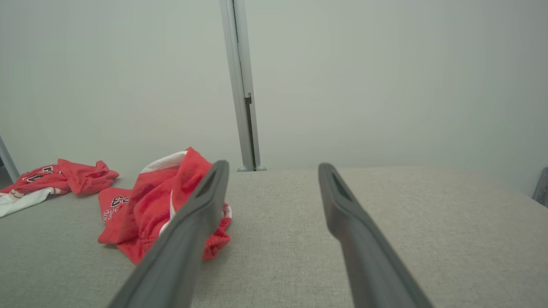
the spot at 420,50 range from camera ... 618 millimeters
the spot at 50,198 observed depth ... 473 millimeters
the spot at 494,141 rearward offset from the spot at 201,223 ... 605 millimeters
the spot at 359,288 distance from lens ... 64 millimeters
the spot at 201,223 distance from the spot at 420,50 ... 757 millimeters
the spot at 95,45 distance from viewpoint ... 707 millimeters
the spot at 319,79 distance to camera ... 682 millimeters
